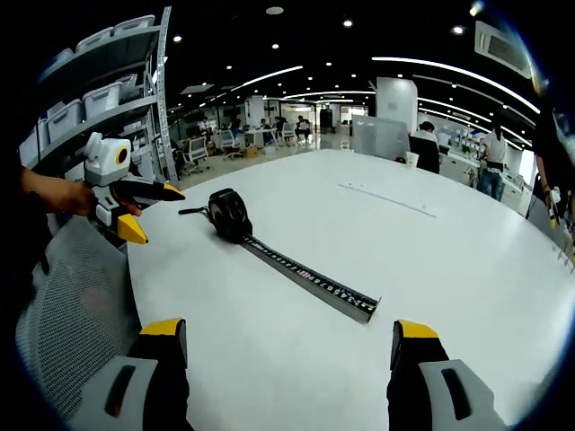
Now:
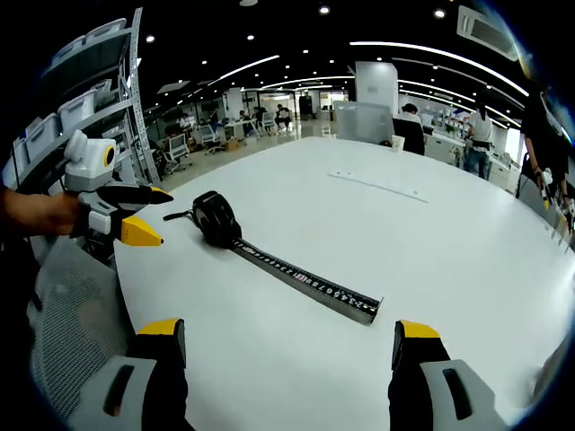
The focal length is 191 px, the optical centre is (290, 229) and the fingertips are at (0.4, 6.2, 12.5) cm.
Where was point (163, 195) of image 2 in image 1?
[175, 193]
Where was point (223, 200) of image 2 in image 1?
[237, 197]
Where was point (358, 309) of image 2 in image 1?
[357, 307]
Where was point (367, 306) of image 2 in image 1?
[365, 305]
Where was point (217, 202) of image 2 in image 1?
[232, 198]
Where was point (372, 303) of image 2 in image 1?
[370, 302]
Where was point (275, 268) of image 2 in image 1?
[280, 265]
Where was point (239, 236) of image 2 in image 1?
[250, 233]
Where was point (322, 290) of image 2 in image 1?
[324, 287]
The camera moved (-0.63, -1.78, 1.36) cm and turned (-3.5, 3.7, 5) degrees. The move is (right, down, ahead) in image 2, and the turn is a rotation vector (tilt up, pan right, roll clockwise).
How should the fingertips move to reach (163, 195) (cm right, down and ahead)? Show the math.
In image 1: (175, 193)
Lens distortion: too large to triangulate
Depth by eye: about 24.7 cm
Right of the camera: about -19.9 cm
Down from the camera: about -5.3 cm
From the fingertips = (right, down, depth) - fingertips = (-19.9, -5.3, 24.7) - (0.4, 6.2, 12.5) = (-20.3, -11.5, 12.2) cm
Would the fingertips close on that exact spot? no
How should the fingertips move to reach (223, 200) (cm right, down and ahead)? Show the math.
In image 1: (237, 197)
Lens distortion: too large to triangulate
Depth by eye: about 28.9 cm
Right of the camera: about -10.7 cm
Down from the camera: about -4.6 cm
From the fingertips = (right, down, depth) - fingertips = (-10.7, -4.6, 28.9) - (0.4, 6.2, 12.5) = (-11.1, -10.8, 16.4) cm
Would the fingertips close on that exact spot? no
